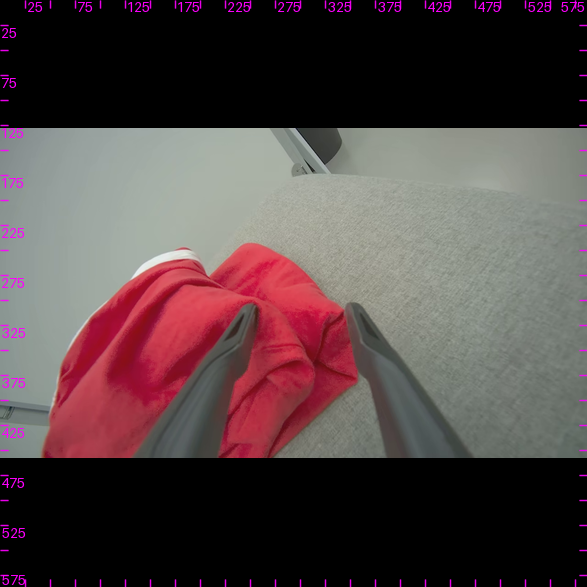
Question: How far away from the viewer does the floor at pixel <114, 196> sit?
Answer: approx. 16.8 inches

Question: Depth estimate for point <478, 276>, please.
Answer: approx. 4.3 inches

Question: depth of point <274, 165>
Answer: approx. 22.0 inches

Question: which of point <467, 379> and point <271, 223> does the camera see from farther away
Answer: point <271, 223>

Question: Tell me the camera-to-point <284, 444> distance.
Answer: approx. 4.7 inches

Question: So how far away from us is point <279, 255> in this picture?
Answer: approx. 7.1 inches

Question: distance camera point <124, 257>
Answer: approx. 19.1 inches

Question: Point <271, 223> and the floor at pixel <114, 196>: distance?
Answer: approx. 15.3 inches

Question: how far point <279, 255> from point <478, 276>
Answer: approx. 5.0 inches

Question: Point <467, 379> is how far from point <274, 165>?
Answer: approx. 23.4 inches

